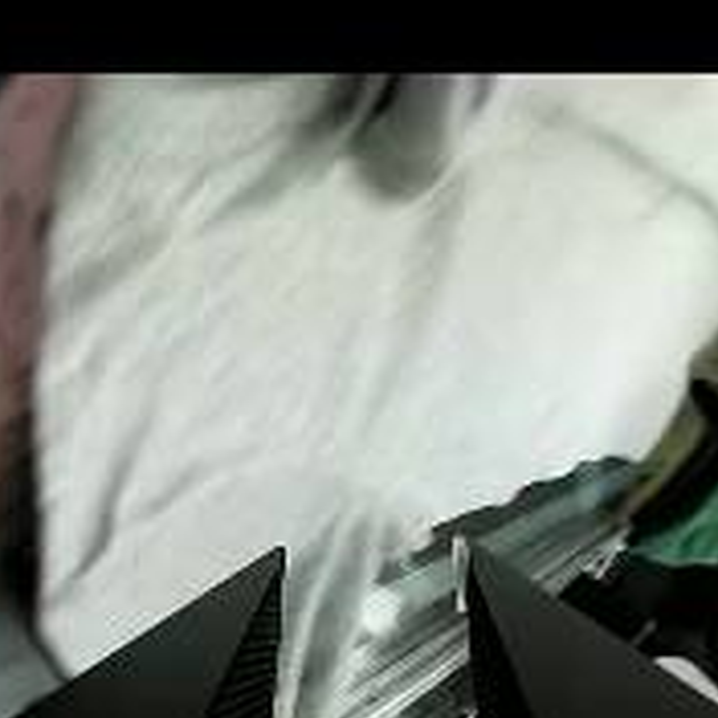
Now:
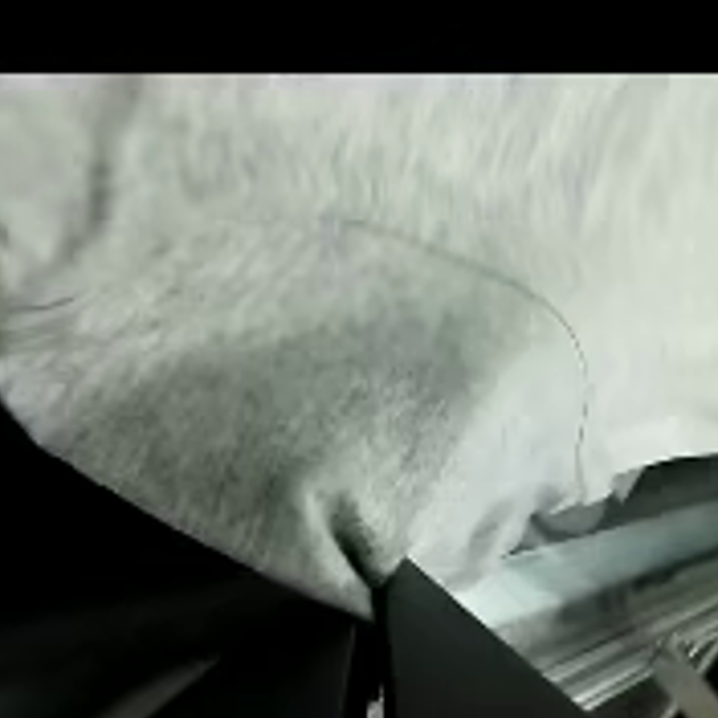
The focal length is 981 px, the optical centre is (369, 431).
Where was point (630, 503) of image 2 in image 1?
[448, 538]
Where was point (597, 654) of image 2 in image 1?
[431, 646]
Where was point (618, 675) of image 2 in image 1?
[448, 660]
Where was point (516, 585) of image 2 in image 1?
[361, 618]
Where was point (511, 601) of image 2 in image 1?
[359, 628]
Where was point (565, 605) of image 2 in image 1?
[402, 619]
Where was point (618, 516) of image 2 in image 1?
[439, 549]
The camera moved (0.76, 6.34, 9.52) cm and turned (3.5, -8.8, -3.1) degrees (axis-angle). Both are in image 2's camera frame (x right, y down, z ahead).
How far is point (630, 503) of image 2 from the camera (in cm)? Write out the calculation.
Match in image 1: (448, 538)
Lens distortion: small
Without the rotation = (448, 538) rotated by (-3.5, 8.8, 3.1) degrees = (596, 611)
Disparity in y = 611 − 503 = 108 px
Pixels from centre = 611 − 431 = 180 px
Depth = (focal length × move down − pixels from centre × move ahead) / disparity = (981 × 6.34 − 180 × 9.52) / 108 = (6219.54 − 1713.6) / 108 = 4505.94 / 108 = 41.7 cm
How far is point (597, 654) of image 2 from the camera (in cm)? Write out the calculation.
Match in image 1: (431, 646)
Lens distortion: small
Without the rotation = (431, 646) rotated by (-3.5, 8.8, 3.1) degrees = (573, 722)
Disparity in y = 722 − 654 = 68 px
Pixels from centre = 722 − 431 = 291 px
Depth = (focal length × move down − pixels from centre × move ahead) / disparity = (981 × 6.34 − 291 × 9.52) / 68 = (6219.54 − 2770.32) / 68 = 3449.22 / 68 = 50.7 cm
